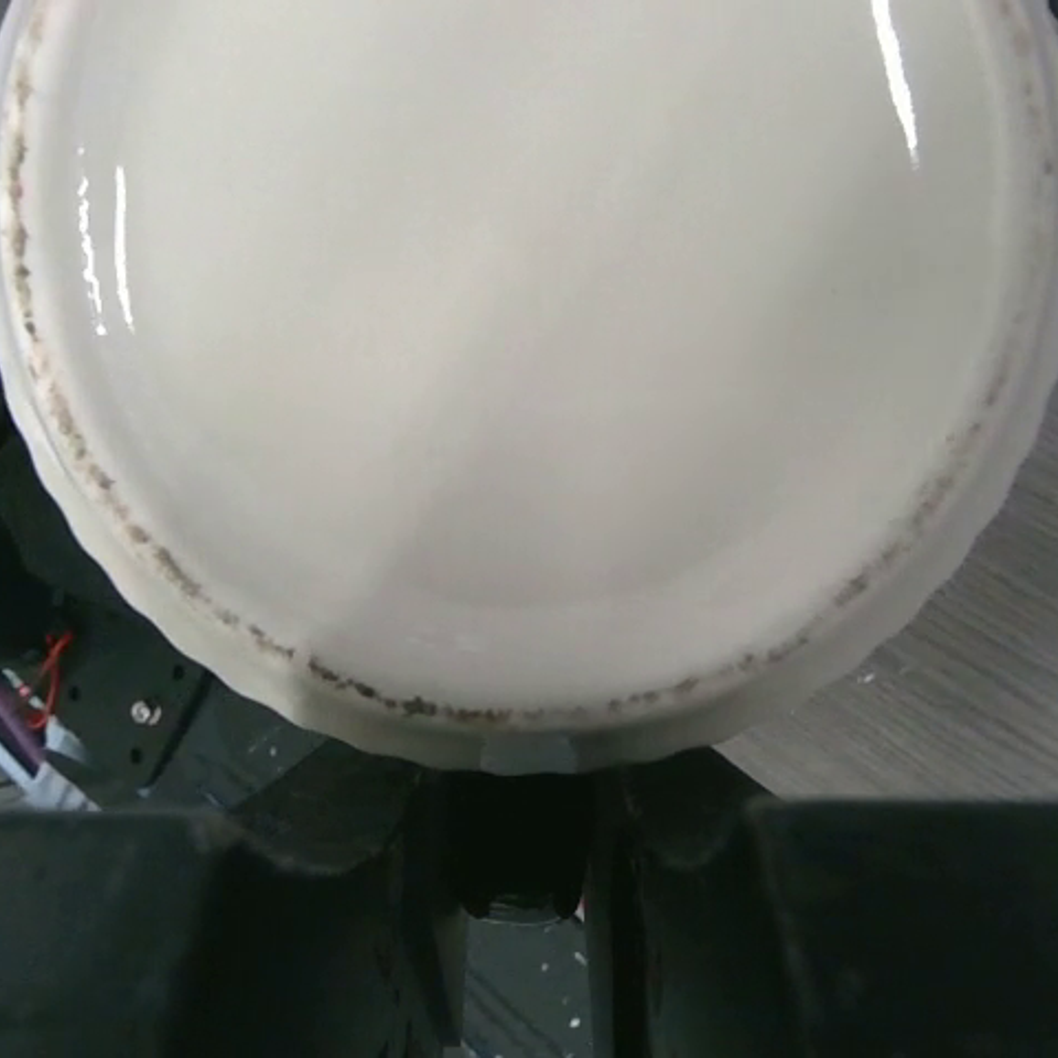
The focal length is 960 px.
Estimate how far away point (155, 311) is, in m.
0.075
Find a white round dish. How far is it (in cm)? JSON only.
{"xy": [527, 309], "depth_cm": 7.3}
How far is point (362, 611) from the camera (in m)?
0.077
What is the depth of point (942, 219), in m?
0.068
